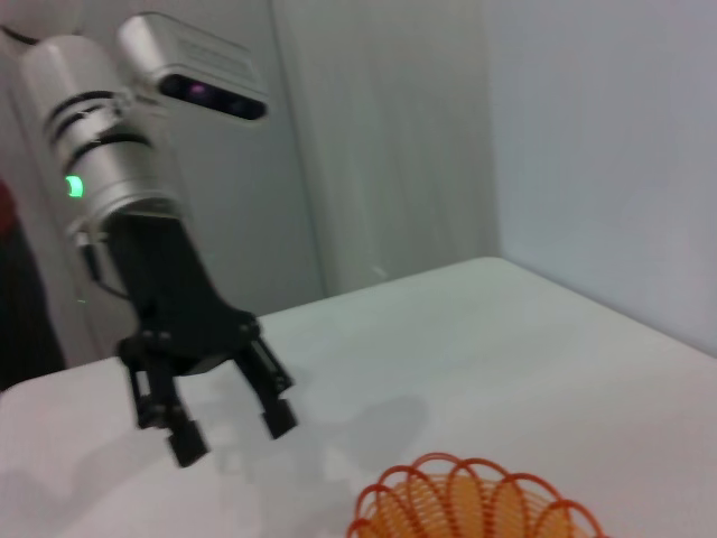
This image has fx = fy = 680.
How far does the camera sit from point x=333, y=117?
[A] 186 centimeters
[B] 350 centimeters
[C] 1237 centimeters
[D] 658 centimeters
A
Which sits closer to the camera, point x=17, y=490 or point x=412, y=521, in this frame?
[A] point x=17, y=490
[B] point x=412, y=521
B
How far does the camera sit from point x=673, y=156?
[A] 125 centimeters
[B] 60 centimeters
B
